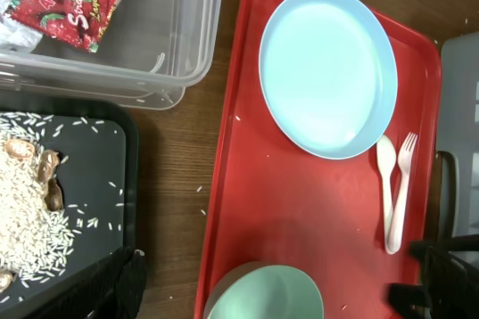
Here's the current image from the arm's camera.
Measured sideways from the fingers, the position of the white fork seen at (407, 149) is 0.17 meters right.
Relative to the camera, the red tray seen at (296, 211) sits at a depth of 0.32 meters.
Relative to the jaws, the side-to-side position of the white spoon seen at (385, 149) is 0.13 meters right.
Projected onto the approach axis, the distance from the fingertips to the white fork comes to 0.28 meters.
The red tray lies to the gripper's right.
